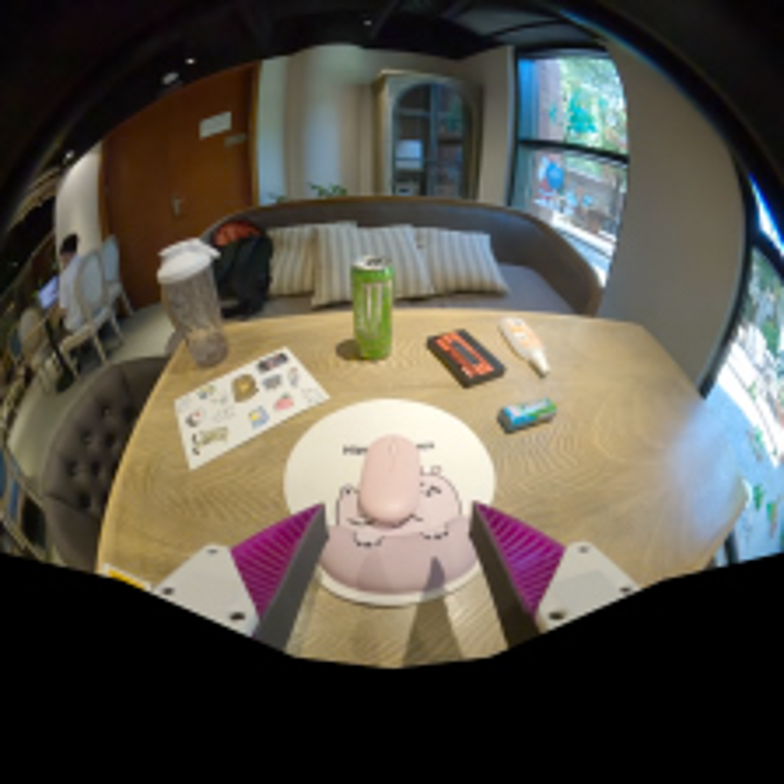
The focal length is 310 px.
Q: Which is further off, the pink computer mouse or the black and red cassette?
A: The black and red cassette.
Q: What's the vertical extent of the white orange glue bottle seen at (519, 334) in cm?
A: Roughly 2.5 cm.
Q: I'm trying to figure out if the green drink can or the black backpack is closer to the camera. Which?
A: The green drink can.
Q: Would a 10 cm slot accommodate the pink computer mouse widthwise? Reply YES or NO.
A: YES.
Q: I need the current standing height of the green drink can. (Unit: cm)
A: Roughly 14.9 cm.
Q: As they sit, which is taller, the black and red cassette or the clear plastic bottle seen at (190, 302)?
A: The clear plastic bottle.
